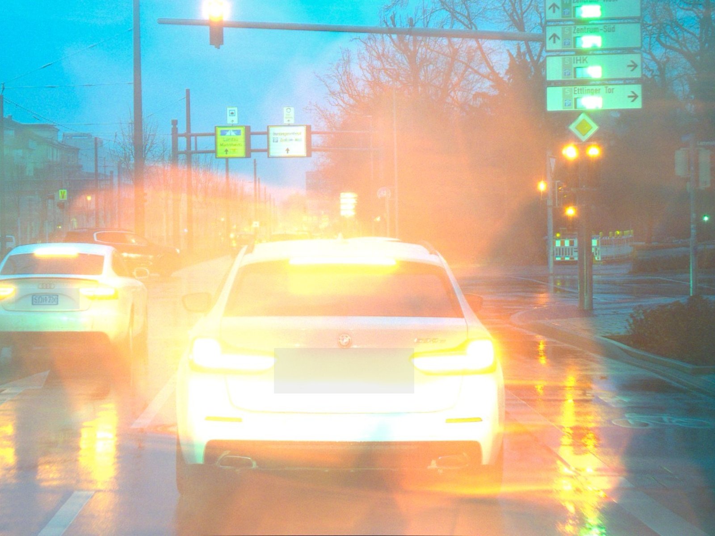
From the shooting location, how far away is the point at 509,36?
2874cm

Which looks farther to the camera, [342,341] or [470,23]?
[470,23]

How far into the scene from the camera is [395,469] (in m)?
7.56

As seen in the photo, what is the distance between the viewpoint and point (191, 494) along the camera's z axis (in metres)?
7.49

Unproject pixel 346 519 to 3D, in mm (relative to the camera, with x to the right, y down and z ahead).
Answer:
(-53, 1228, 7518)

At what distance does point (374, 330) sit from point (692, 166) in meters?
26.4

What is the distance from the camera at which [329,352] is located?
7605 mm

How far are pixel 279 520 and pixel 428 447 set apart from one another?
0.81 metres

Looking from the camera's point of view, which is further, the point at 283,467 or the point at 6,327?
the point at 6,327

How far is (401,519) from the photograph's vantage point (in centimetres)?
754

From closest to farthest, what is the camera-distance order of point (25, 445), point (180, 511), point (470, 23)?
point (180, 511) < point (25, 445) < point (470, 23)

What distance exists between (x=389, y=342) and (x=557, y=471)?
1051 mm

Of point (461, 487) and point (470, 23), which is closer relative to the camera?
point (461, 487)

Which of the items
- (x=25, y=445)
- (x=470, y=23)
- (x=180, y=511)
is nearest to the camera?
(x=180, y=511)

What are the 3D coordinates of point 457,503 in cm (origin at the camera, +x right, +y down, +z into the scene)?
(49, 115, 756)

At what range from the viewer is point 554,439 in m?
7.54

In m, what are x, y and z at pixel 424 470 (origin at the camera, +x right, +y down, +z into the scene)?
(0.33, 0.99, 7.59)

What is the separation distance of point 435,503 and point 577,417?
81 cm

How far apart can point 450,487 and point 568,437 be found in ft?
2.06

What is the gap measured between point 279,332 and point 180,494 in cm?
93

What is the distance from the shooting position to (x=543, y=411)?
7606 millimetres

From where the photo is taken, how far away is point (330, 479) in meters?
7.57

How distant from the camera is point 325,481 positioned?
7.55 m
